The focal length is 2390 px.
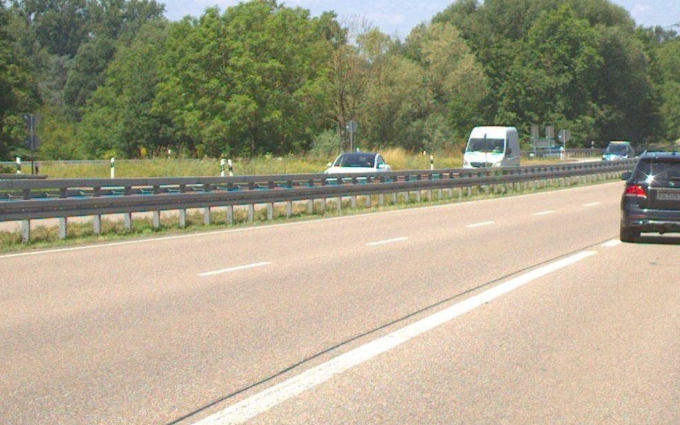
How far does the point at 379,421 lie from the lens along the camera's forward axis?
43.7ft

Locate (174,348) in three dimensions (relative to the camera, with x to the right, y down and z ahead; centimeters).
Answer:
(-122, 100, 1777)

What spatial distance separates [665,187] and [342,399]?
3019 centimetres

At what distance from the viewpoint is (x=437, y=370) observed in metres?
16.5

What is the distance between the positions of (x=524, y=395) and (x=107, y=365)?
9.96 feet

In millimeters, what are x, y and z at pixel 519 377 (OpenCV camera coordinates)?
(1216, 1106, 16239)

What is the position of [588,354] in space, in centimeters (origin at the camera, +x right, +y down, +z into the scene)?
(191, 108, 1840)

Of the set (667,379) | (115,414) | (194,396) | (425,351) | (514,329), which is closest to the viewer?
(115,414)

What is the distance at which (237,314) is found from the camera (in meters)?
21.3

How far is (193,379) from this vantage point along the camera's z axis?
50.2 feet

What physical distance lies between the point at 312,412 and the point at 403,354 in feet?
13.3

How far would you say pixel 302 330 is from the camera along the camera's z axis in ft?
64.7

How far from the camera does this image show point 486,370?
16.6 meters

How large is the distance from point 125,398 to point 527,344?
5.52 metres

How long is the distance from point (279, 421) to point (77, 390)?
1.98 m

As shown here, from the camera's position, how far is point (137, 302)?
907 inches

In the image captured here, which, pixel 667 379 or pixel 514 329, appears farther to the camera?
pixel 514 329

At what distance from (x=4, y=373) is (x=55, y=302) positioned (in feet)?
22.9

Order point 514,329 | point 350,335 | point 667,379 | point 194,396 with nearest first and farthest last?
point 194,396 → point 667,379 → point 350,335 → point 514,329

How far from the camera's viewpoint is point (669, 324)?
2184cm

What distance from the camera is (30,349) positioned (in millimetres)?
17537

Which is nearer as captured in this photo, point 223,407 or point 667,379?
point 223,407

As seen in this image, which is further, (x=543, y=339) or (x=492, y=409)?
(x=543, y=339)
